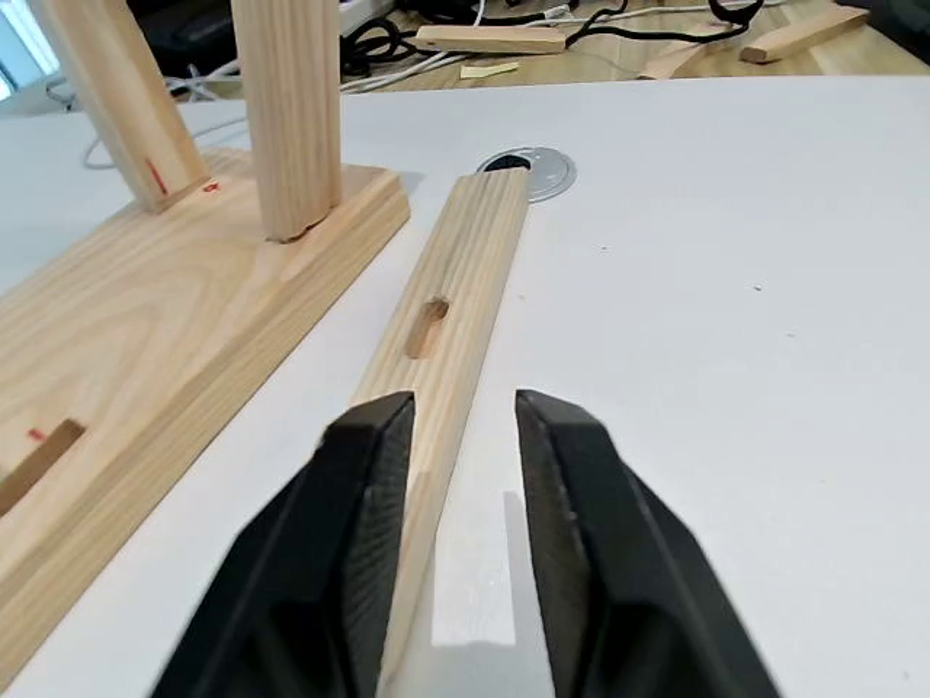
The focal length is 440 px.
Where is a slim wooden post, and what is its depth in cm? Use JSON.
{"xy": [95, 35], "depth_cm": 17.7}
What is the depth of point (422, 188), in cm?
25.8
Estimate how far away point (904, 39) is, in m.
0.318
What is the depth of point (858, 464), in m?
0.128
